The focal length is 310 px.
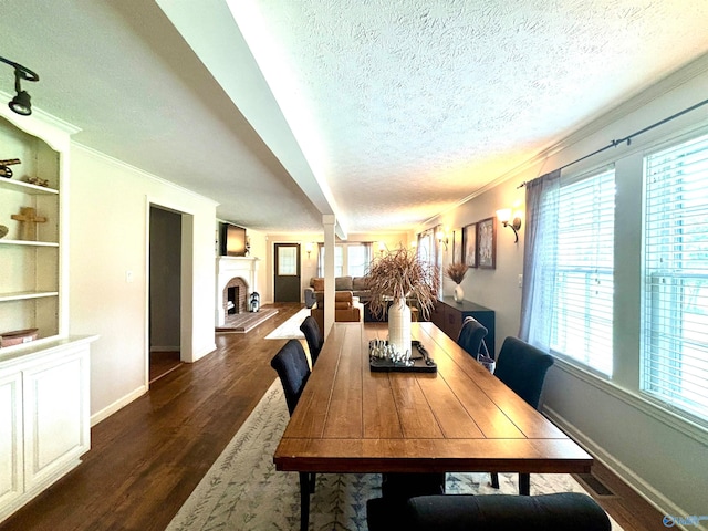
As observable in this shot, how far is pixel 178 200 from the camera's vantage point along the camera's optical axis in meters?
4.14

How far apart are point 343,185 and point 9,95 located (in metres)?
2.97

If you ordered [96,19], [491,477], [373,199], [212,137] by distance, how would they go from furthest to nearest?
[373,199], [212,137], [491,477], [96,19]

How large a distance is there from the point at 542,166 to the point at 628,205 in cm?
112

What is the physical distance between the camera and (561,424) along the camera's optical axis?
266cm

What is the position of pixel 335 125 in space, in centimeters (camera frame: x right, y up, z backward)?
(-14, 104, -233)

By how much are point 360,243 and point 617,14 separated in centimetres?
967

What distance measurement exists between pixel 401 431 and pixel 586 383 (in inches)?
80.9

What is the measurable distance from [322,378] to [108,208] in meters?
2.76

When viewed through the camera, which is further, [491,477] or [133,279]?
[133,279]

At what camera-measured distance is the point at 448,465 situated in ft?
3.40

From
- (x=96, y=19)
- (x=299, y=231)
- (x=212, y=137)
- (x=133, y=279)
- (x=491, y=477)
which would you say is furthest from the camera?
(x=299, y=231)

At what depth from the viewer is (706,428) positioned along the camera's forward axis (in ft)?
5.22

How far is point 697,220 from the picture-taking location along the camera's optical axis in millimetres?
1669

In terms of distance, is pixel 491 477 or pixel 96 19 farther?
pixel 491 477

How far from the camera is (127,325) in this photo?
325 cm

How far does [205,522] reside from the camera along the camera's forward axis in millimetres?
1719

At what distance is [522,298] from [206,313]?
4.43 m

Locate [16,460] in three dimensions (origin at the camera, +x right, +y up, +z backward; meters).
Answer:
(-1.91, -1.10, -1.77)

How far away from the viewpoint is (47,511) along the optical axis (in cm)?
182

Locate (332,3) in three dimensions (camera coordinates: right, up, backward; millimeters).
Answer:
(-84, 1019, -1223)

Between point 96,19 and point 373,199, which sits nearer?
point 96,19

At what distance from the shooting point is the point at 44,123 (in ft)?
6.81
